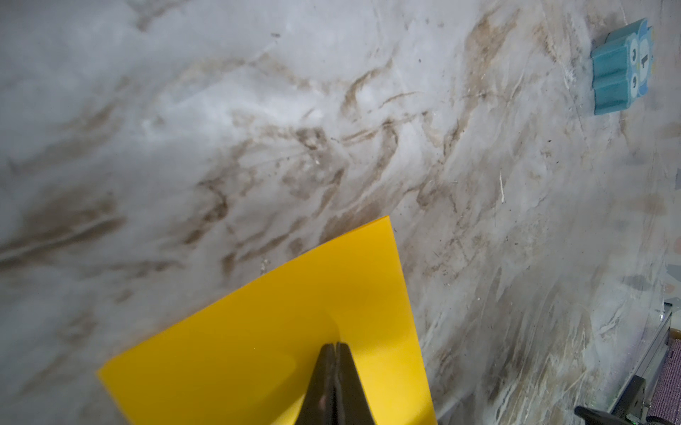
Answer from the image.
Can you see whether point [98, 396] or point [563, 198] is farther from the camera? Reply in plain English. Comparing point [563, 198] and point [98, 396], the more distant object is point [563, 198].
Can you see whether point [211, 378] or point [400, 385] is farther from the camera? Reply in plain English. Comparing point [400, 385] and point [211, 378], the more distant object is point [400, 385].
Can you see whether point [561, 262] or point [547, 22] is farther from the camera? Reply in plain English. Comparing point [547, 22] and point [561, 262], the more distant object is point [561, 262].
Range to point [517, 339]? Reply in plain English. Along the camera's viewing axis, point [517, 339] is 17.2 cm out.
